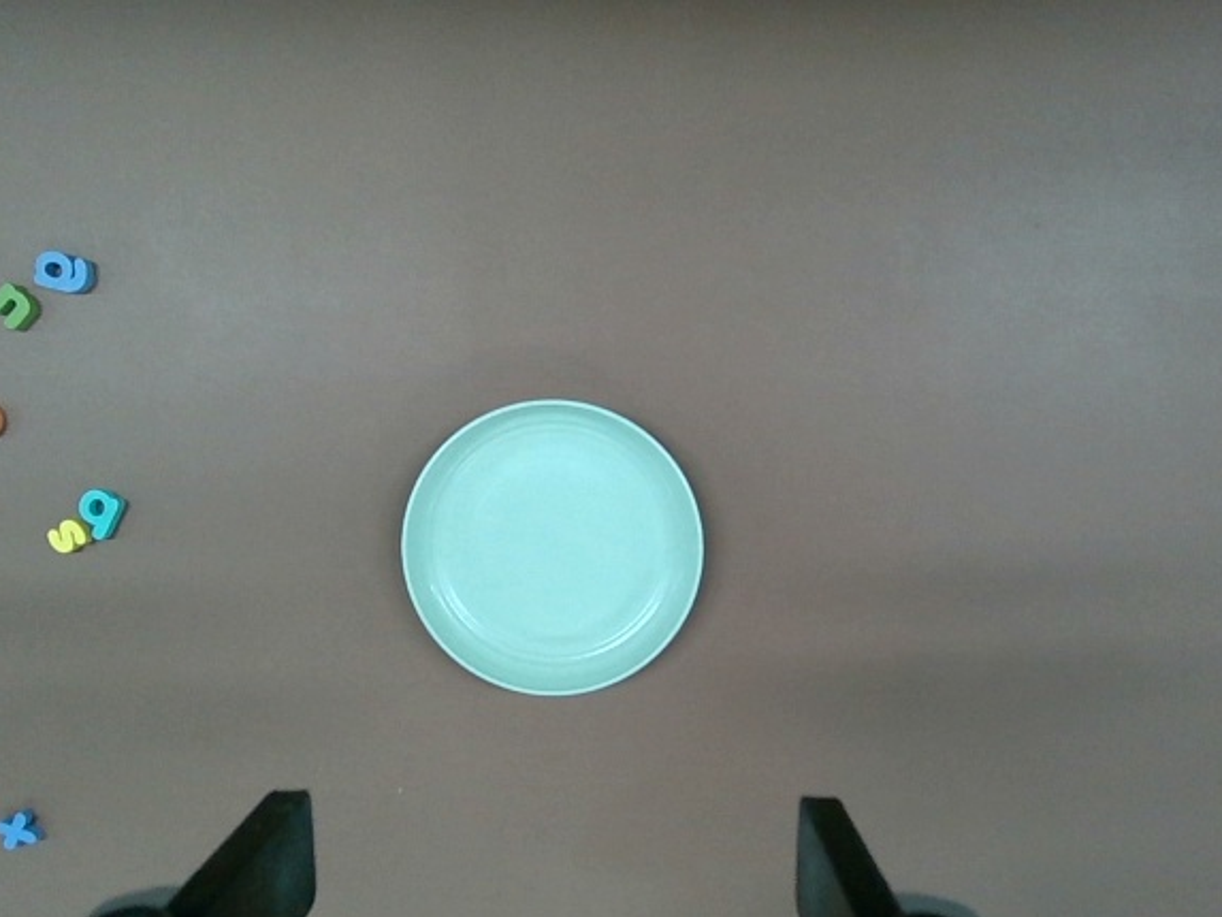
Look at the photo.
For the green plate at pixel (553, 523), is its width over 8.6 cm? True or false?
True
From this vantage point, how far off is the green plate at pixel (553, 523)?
0.561 m
